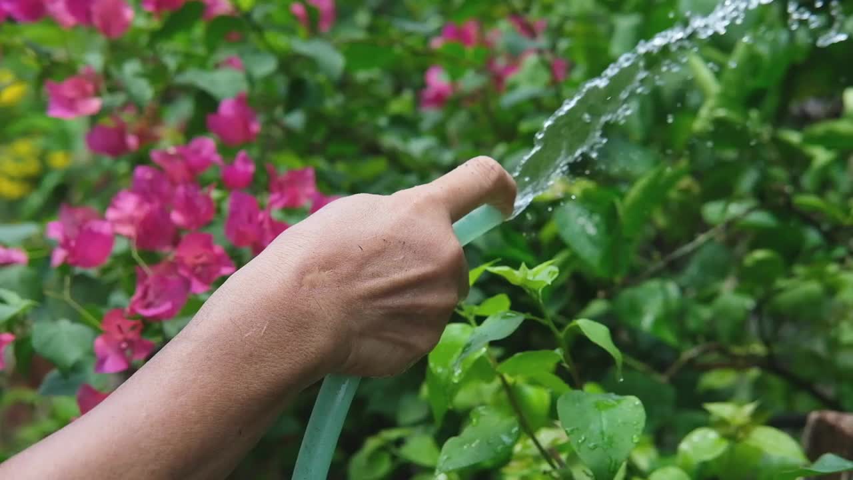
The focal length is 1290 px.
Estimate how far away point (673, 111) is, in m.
1.029
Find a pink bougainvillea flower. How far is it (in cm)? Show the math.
Position in the image: (142, 221)
Edge pixels: (112, 201), (173, 243)
Apparent size = sqrt((173 - 112)**2 + (243 - 201)**2) = 74 px
Physical size ~ 4.8 cm
Depth = focal length * physical size / apparent size = 1290 * 4.8 / 74 = 83.7 cm
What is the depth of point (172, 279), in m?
0.800
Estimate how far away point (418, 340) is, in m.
0.619
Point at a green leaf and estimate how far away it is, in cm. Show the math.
Position in the image: (593, 231)
Edge pixels: (579, 197), (612, 277)
Apparent size = sqrt((612 - 579)**2 + (277 - 197)**2) = 87 px
Physical size ~ 5.8 cm
Depth = focal length * physical size / apparent size = 1290 * 5.8 / 87 = 86.0 cm
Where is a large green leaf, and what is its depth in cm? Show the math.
Position in the image: (480, 441)
Edge pixels: (436, 467), (515, 419)
Apparent size = sqrt((515 - 436)**2 + (467 - 419)**2) = 92 px
Physical size ~ 4.9 cm
Depth = focal length * physical size / apparent size = 1290 * 4.9 / 92 = 68.7 cm
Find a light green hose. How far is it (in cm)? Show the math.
Position in the image: (346, 387)
Edge pixels: (292, 477), (487, 205)
Apparent size = sqrt((487 - 292)**2 + (477 - 205)**2) = 335 px
Physical size ~ 16.1 cm
Depth = focal length * physical size / apparent size = 1290 * 16.1 / 335 = 62.0 cm
